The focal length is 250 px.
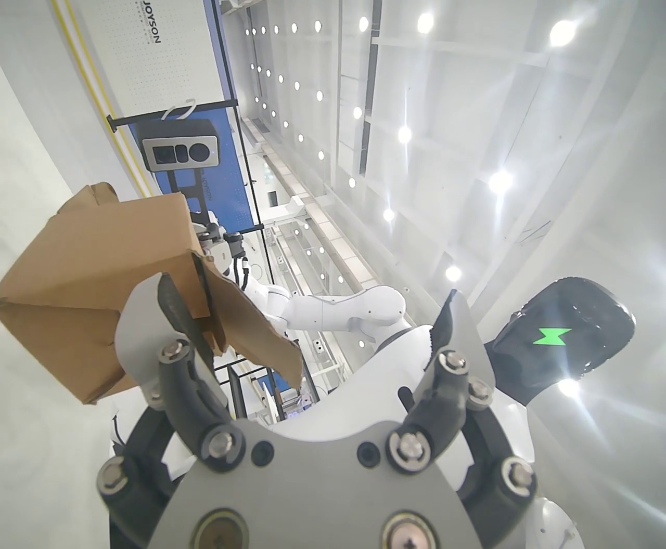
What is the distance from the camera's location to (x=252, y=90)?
21.945ft

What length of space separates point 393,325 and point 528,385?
276 mm

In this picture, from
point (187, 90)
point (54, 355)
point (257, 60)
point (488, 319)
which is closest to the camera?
point (54, 355)

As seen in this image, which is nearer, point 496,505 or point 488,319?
point 496,505

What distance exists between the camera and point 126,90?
78.89 inches

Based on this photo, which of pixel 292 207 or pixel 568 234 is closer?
pixel 568 234

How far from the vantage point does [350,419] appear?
1.399ft

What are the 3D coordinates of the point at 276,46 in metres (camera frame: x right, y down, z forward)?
(-1.078, -5.957, 6.059)

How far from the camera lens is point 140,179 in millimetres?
2563

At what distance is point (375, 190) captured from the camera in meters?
5.508

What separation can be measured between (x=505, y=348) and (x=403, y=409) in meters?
0.258

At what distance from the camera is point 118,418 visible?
1.208 m

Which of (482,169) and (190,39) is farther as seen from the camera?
(482,169)

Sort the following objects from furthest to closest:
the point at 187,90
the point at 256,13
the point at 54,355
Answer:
the point at 256,13 > the point at 187,90 > the point at 54,355

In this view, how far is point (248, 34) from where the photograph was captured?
5.749 m

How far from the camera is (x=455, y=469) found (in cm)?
33.5

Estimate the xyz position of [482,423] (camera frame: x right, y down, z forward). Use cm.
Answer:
(4.9, 4.3, 7.1)

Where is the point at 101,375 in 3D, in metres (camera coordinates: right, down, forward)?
(-0.115, 0.051, 0.126)

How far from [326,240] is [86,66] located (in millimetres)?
5319

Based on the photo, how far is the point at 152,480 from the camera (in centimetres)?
6.2

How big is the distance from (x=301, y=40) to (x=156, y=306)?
7.788 meters

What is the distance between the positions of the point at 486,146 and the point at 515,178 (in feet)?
2.036

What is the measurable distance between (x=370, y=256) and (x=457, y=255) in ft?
6.766
